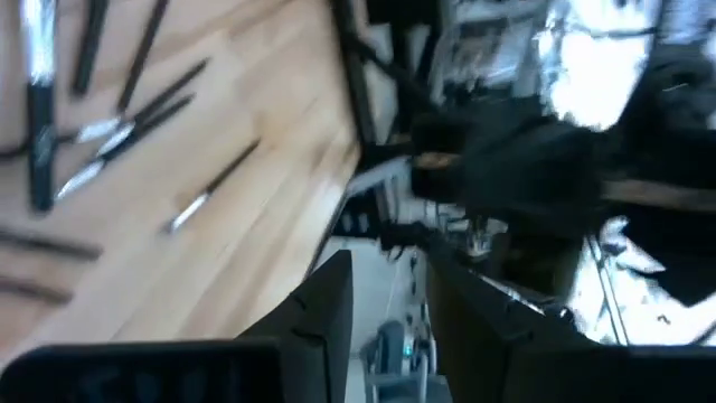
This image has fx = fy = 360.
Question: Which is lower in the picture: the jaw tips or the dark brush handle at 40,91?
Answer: In the picture, the jaw tips appear lower than the dark brush handle at 40,91.

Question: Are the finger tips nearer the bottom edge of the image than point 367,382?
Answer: No.

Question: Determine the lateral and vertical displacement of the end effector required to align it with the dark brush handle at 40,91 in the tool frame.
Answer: Correction is 0.177 metres to the left and 0.047 metres up.

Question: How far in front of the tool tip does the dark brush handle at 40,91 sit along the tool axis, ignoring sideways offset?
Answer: 0.098 metres or so.

